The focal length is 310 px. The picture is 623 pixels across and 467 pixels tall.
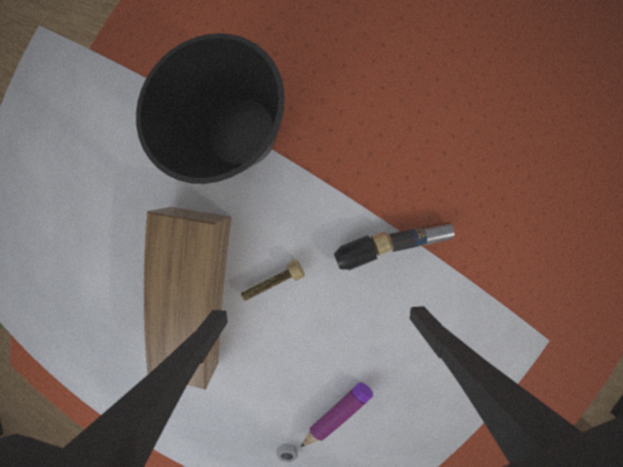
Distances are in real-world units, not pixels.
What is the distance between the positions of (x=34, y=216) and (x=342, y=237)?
31.0 centimetres

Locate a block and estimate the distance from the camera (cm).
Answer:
(182,281), 19.5 cm

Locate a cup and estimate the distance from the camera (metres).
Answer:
[210, 108], 0.205 metres

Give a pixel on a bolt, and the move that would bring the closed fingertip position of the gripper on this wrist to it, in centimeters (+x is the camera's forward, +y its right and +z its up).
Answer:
[275,279], offset (8.0, -3.0, 0.7)

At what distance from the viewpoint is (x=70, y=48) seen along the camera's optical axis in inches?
7.94

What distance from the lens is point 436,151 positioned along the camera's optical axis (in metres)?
0.224

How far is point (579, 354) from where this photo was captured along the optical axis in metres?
0.260

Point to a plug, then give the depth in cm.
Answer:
(362, 251), 21.5 cm

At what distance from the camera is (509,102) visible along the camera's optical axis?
21.7 centimetres

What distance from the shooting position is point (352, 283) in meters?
0.239

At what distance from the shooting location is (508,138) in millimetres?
222

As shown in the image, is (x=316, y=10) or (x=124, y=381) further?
(x=124, y=381)

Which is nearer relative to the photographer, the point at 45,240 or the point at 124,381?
the point at 45,240

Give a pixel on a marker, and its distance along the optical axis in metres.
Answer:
[339,413], 0.241 metres

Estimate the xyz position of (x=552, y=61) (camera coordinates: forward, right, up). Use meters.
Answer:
(0.208, 0.241, 0.172)

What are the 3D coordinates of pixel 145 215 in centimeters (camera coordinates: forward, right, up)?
(22.9, -13.7, 1.5)

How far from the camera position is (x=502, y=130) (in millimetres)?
221

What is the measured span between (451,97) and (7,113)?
0.460 meters

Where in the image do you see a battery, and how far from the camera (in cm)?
(421, 236), 21.9 cm

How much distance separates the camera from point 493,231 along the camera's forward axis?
0.234 metres

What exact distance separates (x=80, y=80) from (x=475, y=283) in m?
0.409

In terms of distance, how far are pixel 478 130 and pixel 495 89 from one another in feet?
0.149

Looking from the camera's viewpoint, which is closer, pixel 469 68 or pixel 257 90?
pixel 257 90
